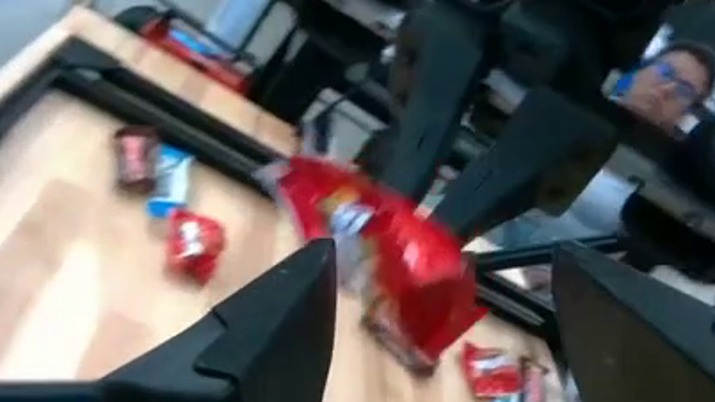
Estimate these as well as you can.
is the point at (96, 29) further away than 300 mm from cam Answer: Yes
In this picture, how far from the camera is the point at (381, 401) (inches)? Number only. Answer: 23
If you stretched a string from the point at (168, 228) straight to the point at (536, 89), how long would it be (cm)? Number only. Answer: 46
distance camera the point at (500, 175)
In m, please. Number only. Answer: 0.17
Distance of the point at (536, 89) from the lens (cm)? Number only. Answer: 16
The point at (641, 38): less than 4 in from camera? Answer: No
